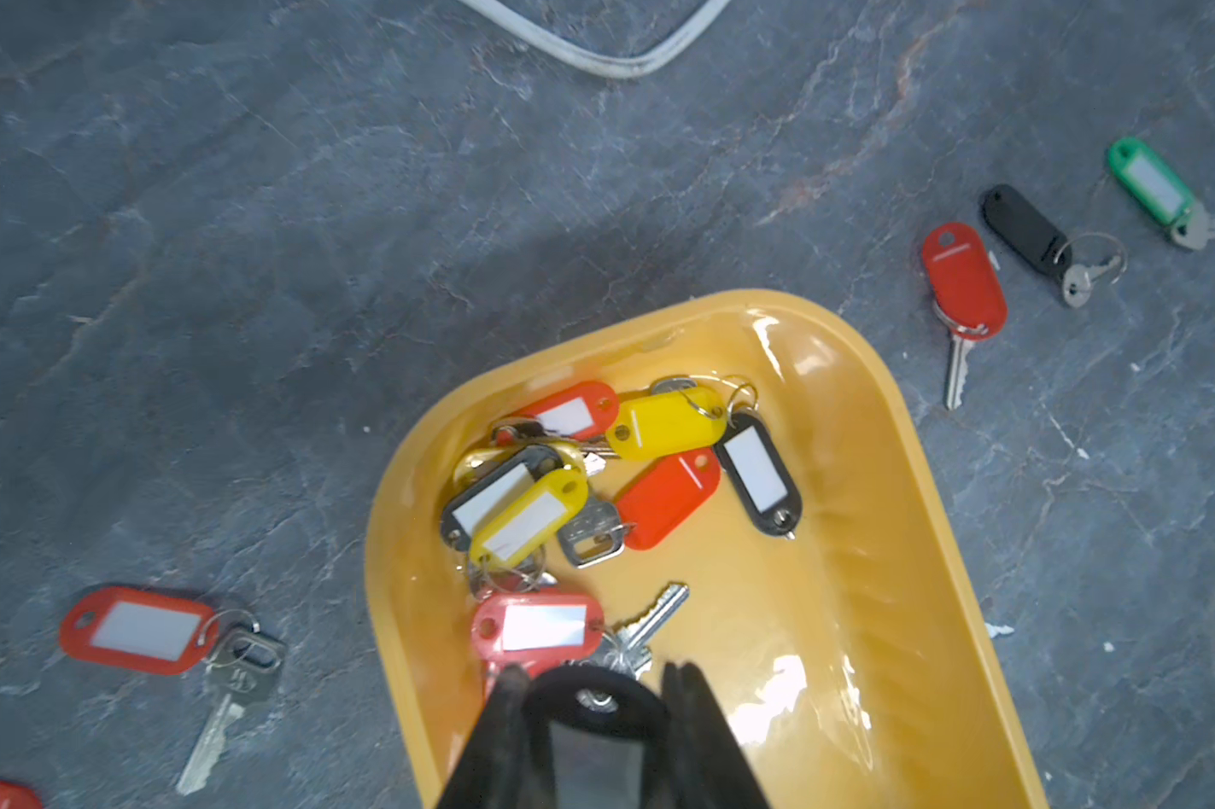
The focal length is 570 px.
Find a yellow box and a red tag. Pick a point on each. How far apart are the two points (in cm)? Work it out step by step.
Yellow box: pixel (832, 634), depth ≈ 22.9 cm
Red tag: pixel (143, 631), depth ≈ 19.2 cm
Offset across the image ≈ 24.7 cm
Depth offset = 22.9 - 19.2 = 3.7 cm
Distance = sqrt(offset across the image^2 + depth offset^2) = sqrt(24.7^2 + 3.7^2) = 25.0 cm
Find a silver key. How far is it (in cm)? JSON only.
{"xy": [246, 663], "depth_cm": 20.1}
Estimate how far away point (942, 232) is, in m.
0.250
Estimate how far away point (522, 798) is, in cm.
7.8
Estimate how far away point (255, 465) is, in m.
0.210
